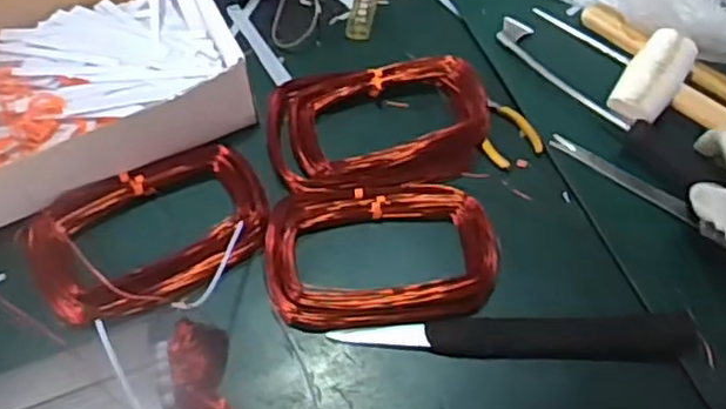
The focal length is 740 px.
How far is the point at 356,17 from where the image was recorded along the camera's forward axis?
2.293ft

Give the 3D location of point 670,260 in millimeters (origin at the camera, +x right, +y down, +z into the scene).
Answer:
(244, 44, 587)

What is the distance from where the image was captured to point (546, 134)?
2.137 feet

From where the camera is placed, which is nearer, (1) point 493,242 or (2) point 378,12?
(1) point 493,242

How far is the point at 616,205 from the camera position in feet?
2.014

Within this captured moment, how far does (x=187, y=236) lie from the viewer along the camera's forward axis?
0.602 metres

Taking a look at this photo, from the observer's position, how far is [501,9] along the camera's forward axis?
2.298 feet

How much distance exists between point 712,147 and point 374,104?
0.281m

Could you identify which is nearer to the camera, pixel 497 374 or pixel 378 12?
pixel 497 374

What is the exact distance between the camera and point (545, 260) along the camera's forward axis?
58.8 centimetres

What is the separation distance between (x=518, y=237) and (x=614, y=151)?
126mm

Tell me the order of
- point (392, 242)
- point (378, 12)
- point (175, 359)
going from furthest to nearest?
1. point (378, 12)
2. point (392, 242)
3. point (175, 359)

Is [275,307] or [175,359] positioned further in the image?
[275,307]

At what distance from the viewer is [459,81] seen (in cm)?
64.2

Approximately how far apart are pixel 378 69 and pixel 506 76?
0.380 feet

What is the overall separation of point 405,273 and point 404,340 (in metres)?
0.069

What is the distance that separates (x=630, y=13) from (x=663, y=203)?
179mm

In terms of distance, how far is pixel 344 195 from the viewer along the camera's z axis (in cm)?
60.6

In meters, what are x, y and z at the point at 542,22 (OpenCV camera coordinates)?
(0.166, -0.168, 0.692)

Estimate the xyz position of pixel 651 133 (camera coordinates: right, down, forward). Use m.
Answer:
(0.236, -0.058, 0.609)

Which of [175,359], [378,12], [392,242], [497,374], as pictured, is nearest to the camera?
[175,359]

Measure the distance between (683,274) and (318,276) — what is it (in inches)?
11.34

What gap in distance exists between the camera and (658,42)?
62.8cm
